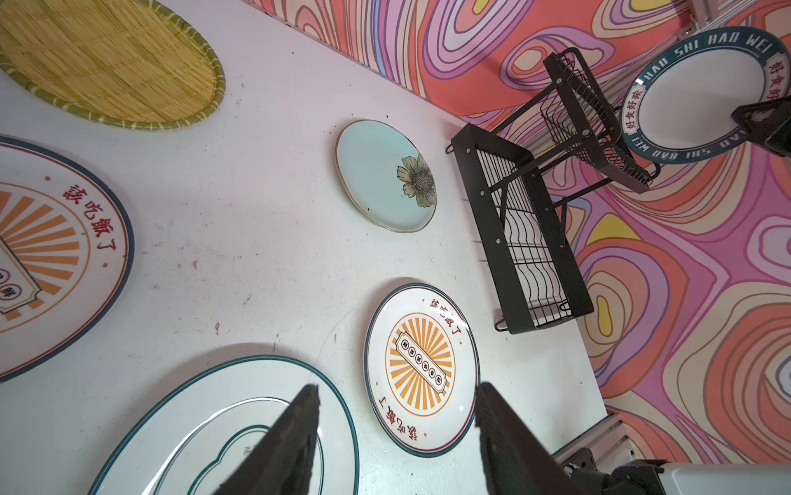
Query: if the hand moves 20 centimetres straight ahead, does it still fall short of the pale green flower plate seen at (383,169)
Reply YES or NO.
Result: YES
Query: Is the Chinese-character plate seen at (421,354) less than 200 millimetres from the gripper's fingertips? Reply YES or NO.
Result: NO
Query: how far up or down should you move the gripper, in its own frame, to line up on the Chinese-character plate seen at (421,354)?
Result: 21.8 centimetres down
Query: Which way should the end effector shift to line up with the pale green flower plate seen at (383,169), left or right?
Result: left
